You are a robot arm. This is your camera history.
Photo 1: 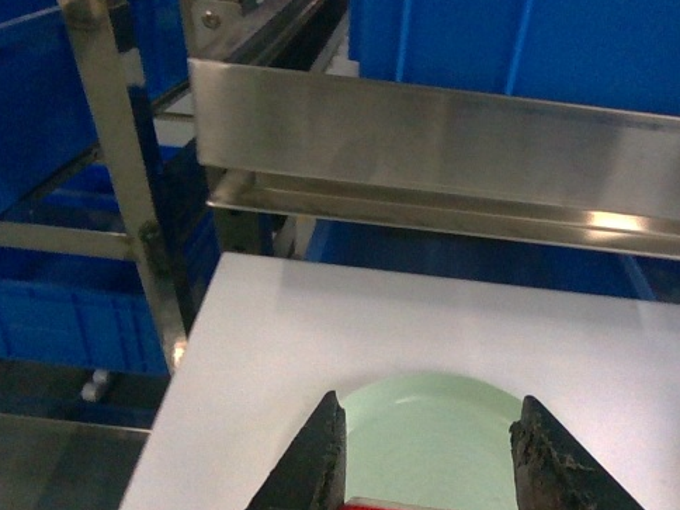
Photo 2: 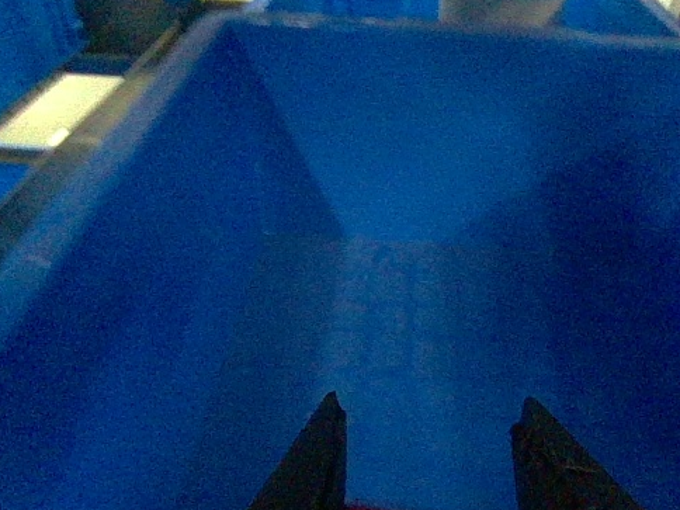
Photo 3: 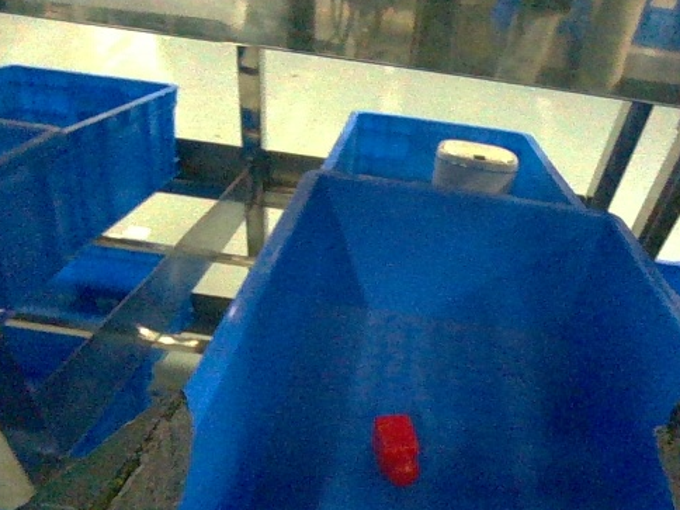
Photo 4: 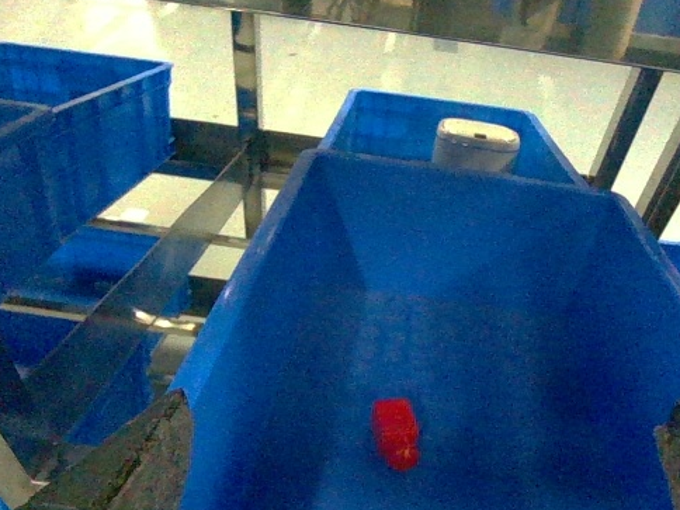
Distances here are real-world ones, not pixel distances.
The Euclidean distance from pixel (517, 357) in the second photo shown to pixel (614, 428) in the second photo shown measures seven centimetres.
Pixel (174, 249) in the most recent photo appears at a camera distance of seventy-three centimetres.
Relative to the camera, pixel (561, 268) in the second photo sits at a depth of forty-three centimetres.
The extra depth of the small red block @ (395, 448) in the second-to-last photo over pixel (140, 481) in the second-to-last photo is thirty-nine centimetres.
